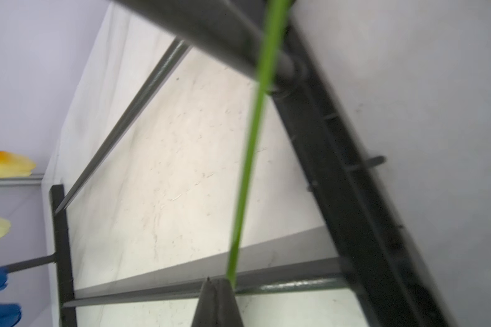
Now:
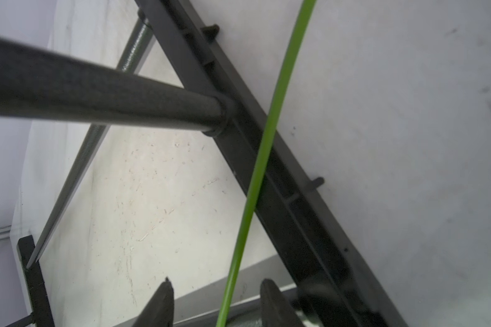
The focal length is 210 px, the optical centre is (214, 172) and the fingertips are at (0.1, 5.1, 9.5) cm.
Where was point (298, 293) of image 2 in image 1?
[342, 264]
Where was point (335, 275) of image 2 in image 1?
[388, 248]
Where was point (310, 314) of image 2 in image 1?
[354, 284]
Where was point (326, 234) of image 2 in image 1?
[384, 208]
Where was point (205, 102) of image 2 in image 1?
[282, 58]
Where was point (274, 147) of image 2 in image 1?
[341, 117]
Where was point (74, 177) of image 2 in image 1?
[117, 132]
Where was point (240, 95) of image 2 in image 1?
[312, 63]
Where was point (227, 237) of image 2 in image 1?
[264, 206]
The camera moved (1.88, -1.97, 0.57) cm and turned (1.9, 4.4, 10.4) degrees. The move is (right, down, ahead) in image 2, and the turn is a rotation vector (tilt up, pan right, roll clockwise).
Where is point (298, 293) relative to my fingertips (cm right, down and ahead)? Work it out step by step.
In image 1: (342, 264)
Lens distortion: small
Corrected for the turn = (342, 264) rotated by (-1.9, -4.4, -10.4) degrees = (337, 245)
Parallax in y = 245 - 293 = -48 px
Pixels from centre = 245 - 172 = 73 px
Depth = (focal length * move down - pixels from centre * move ahead) / parallax = (210 * (-1.97) - 73 * 0.57) / (-48) = (-413.7 - 41.61) / (-48) = -455.31 / (-48) = 9.5 cm
Right of the camera ≈ 3.8 cm
Down from the camera ≈ 5.1 cm
From the fingertips = (right, down, depth) - fingertips = (3.8, 5.1, 9.5) - (0.1, 5.1, 9.5) = (3.7, 0.0, 0.0) cm
Is that point where the fingertips would close? maybe
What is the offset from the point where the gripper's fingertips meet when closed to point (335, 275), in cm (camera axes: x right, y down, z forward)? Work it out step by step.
In image 1: (388, 248)
Lens distortion: small
Corrected for the turn = (388, 248) rotated by (-1.9, -4.4, -10.4) degrees = (375, 221)
Parallax in y = 221 - 275 = -54 px
Pixels from centre = 221 - 172 = 49 px
Depth = (focal length * move down - pixels from centre * move ahead) / parallax = (210 * (-1.97) - 49 * 0.57) / (-54) = (-413.7 - 27.93) / (-54) = -441.63 / (-54) = 8.2 cm
Right of the camera ≈ 4.7 cm
Down from the camera ≈ 3.8 cm
From the fingertips = (right, down, depth) - fingertips = (4.7, 3.8, 8.2) - (0.1, 5.1, 9.5) = (4.6, -1.3, -1.3) cm
Is that point where the fingertips would close? maybe
